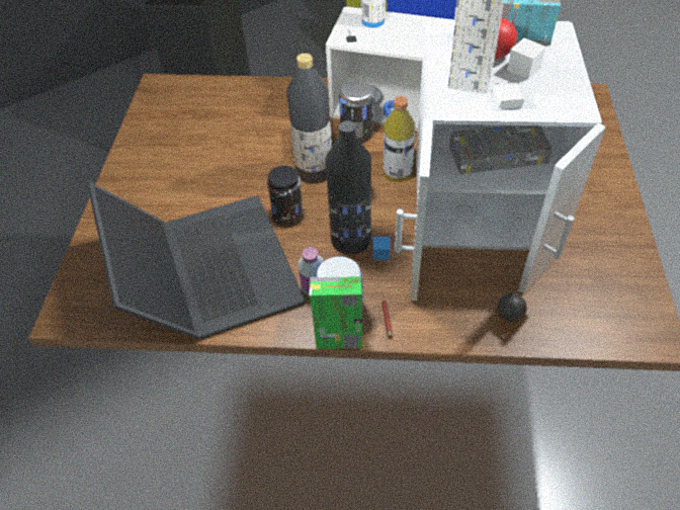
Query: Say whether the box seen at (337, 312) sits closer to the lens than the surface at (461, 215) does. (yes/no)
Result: Yes
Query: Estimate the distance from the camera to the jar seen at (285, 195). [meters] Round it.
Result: About 1.4 metres
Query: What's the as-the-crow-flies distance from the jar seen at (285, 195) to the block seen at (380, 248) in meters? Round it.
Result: About 0.2 metres
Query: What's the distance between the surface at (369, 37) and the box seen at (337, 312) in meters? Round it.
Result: About 0.7 metres
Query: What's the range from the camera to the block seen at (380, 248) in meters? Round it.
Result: About 1.4 metres
